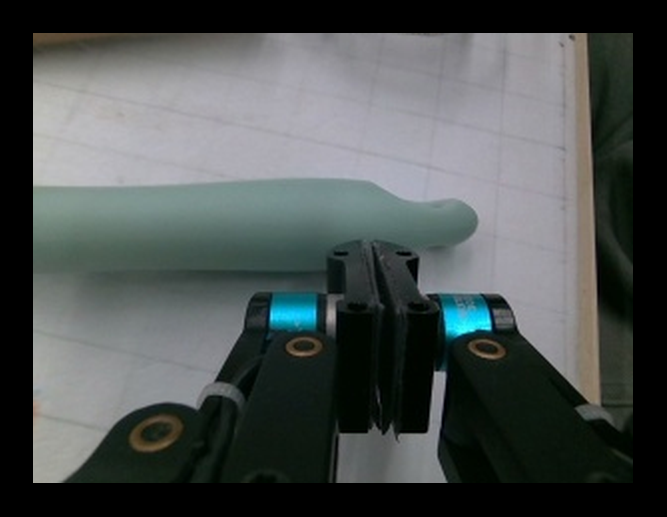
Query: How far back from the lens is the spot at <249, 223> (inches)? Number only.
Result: 4.3
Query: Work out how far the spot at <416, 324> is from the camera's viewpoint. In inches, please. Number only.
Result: 2.8
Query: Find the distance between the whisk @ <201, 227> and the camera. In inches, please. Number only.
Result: 4.2
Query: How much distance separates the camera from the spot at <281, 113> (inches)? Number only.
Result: 5.8
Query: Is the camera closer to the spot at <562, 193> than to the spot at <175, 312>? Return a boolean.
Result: False
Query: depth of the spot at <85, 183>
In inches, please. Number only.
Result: 5.2
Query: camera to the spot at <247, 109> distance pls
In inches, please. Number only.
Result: 5.8
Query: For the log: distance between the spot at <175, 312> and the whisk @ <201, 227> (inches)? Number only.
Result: 1.1
